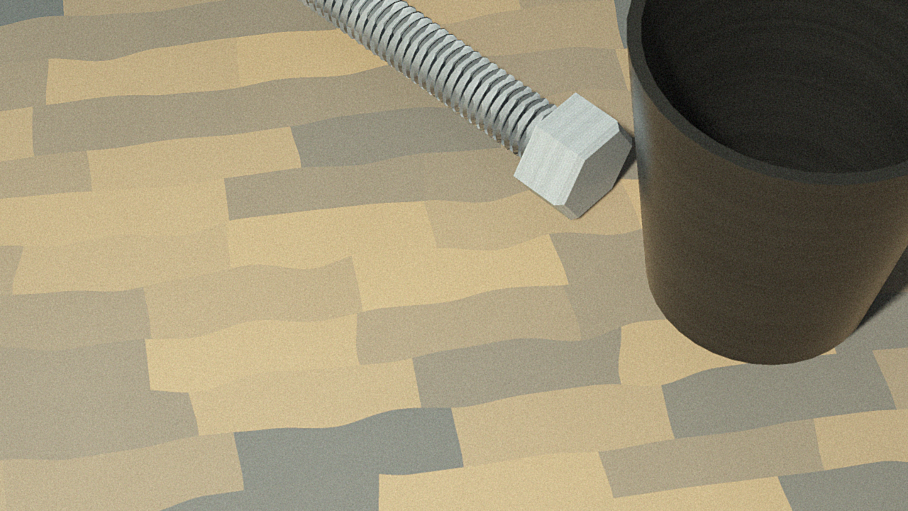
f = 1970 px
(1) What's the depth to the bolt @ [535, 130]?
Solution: Roughly 18.4 inches.
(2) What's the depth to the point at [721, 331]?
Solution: Roughly 17.6 inches.
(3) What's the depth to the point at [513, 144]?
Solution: Roughly 18.9 inches.
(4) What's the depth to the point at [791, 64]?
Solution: Roughly 18.0 inches.
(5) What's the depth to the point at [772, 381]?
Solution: Roughly 17.9 inches.
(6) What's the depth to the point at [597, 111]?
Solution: Roughly 18.5 inches.
